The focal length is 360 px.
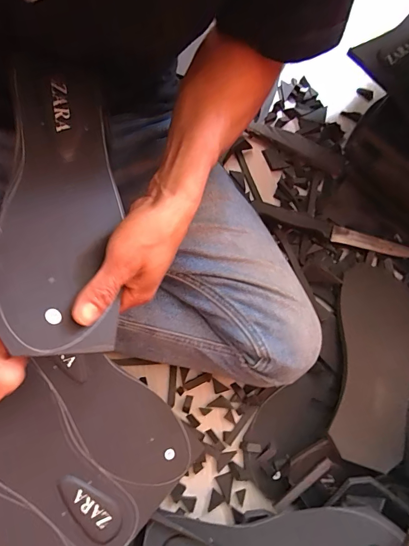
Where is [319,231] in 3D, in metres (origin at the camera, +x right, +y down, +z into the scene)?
(0.160, -0.058, 0.538)

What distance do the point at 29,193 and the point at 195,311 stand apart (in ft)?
0.70

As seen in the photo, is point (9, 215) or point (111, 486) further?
point (111, 486)

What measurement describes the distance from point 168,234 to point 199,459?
29.6cm

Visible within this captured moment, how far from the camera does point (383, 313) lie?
50.1 centimetres

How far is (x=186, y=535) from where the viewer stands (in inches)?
14.75

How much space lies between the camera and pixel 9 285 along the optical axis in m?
0.24

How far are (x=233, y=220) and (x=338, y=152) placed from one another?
0.28m

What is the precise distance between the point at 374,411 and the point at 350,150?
0.36 meters

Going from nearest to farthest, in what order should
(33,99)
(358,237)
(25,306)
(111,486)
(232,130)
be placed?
(25,306)
(33,99)
(232,130)
(111,486)
(358,237)

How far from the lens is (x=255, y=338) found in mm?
372

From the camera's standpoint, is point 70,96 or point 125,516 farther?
point 125,516

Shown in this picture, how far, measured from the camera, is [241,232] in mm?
411

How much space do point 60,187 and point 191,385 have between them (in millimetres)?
308

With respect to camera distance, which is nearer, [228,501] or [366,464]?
[366,464]

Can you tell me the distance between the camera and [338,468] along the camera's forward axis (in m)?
0.41

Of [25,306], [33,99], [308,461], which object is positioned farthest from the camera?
[308,461]

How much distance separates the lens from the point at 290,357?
37.7 centimetres

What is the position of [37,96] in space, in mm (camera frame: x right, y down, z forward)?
(-140, -146, 293)

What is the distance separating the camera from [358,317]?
0.49 m

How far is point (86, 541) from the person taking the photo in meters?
0.34

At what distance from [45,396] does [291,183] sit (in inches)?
17.76

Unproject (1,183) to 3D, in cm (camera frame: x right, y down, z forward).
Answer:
(-22.5, -9.9, 38.1)
